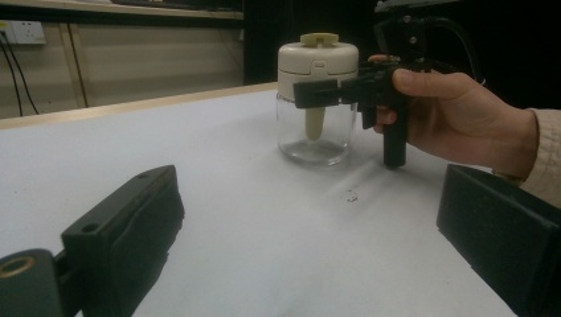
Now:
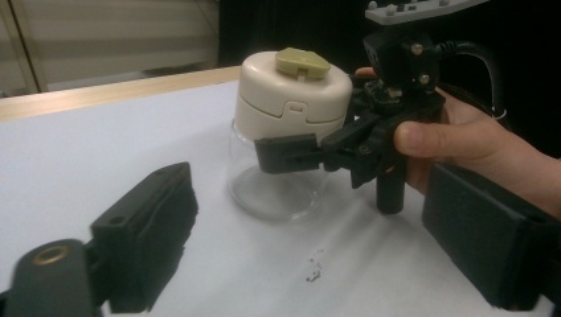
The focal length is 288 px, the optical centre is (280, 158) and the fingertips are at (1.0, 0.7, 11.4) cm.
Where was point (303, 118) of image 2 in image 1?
[325, 72]
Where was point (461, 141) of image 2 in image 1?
[442, 82]
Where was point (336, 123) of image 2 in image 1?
[351, 75]
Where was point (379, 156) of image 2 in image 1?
[381, 89]
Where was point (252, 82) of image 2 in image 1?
[287, 56]
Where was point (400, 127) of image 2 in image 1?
[396, 71]
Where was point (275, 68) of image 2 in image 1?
[301, 45]
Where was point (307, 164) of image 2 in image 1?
[331, 98]
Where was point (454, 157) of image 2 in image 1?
[438, 98]
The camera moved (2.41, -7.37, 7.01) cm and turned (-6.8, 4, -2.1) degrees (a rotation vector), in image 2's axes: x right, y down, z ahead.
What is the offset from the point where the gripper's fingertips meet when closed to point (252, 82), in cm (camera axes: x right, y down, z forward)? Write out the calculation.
In image 1: (287, 56)
Lens distortion: small
Corrected for the turn = (287, 56) rotated by (6.8, -4, 2.1) degrees = (271, 16)
Disparity in y = 16 - 82 = -66 px
Pixels from centre = 16 - 158 = -142 px
Depth = (focal length * move down - pixels from centre * move ahead) / disparity = (288 * (-7.37) - (-142) * 7.01) / (-66) = (-2122.56 - (-995.42)) / (-66) = -1127.14 / (-66) = 17.1 cm
Right of the camera = (x - centre x) * depth / focal length = (252 - 280) * 17.1 / 288 = -1.7 cm
Down from the camera = (y - centre y) * depth / focal length = (82 - 158) * 17.1 / 288 = -4.5 cm
From the fingertips = (right, down, depth) - fingertips = (-1.7, -4.5, 17.1) - (1.0, 0.7, 11.4) = (-2.7, -5.2, 5.7) cm
Between the fingers? no
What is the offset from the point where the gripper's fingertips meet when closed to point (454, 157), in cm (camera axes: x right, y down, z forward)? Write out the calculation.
In image 1: (438, 98)
Lens distortion: small
Corrected for the turn = (438, 98) rotated by (6.8, -4, 2.1) degrees = (420, 70)
Disparity in y = 70 - 157 = -87 px
Pixels from centre = 70 - 158 = -88 px
Depth = (focal length * move down - pixels from centre * move ahead) / disparity = (288 * (-7.37) - (-88) * 7.01) / (-87) = (-2122.56 - (-616.88)) / (-87) = -1505.68 / (-87) = 17.3 cm
Right of the camera = (x - centre x) * depth / focal length = (454 - 280) * 17.3 / 288 = 10.5 cm
Down from the camera = (y - centre y) * depth / focal length = (157 - 158) * 17.3 / 288 = -0.1 cm
From the fingertips = (right, down, depth) - fingertips = (10.5, -0.1, 17.3) - (1.0, 0.7, 11.4) = (9.5, -0.8, 5.9) cm
Between the fingers? no
